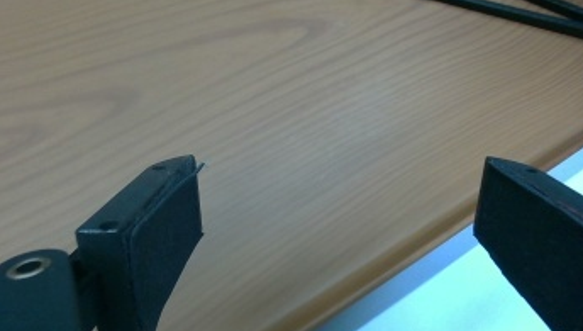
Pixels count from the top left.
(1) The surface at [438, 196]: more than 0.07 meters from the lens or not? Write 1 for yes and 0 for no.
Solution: 1
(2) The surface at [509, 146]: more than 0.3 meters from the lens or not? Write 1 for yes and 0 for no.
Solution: 0
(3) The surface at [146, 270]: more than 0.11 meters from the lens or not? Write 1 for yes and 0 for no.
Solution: 0
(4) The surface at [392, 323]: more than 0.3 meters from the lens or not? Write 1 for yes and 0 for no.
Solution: 0
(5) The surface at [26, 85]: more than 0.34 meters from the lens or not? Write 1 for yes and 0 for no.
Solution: 0
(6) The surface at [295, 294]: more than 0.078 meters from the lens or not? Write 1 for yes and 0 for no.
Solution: 1
